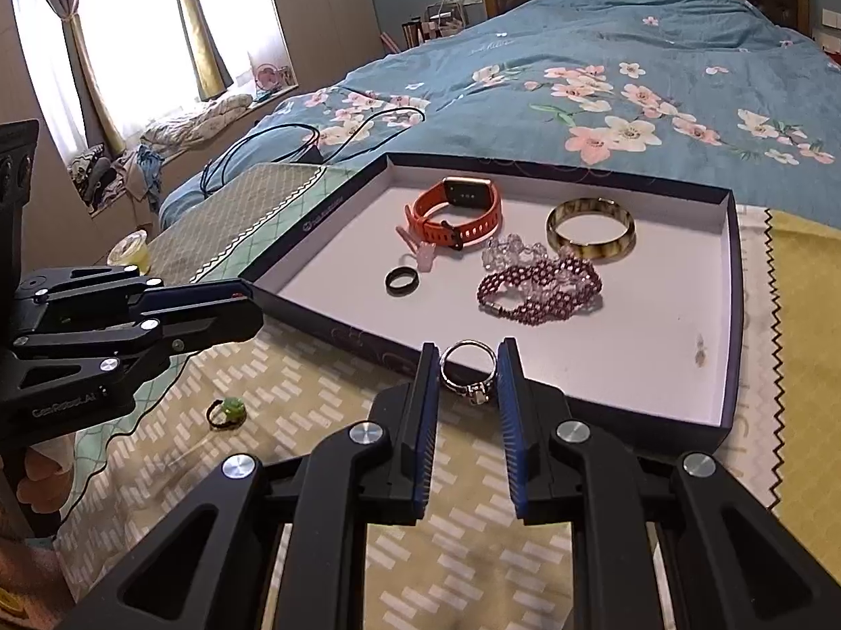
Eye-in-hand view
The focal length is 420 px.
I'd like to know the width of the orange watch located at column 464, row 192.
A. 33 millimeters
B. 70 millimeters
B. 70 millimeters
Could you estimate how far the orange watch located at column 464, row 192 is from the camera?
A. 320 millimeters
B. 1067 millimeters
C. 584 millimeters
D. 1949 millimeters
A. 320 millimeters
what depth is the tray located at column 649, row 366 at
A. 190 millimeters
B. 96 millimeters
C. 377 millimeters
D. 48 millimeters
A. 190 millimeters
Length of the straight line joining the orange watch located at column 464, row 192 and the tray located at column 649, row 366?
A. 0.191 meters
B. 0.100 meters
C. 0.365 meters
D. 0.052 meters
A. 0.191 meters
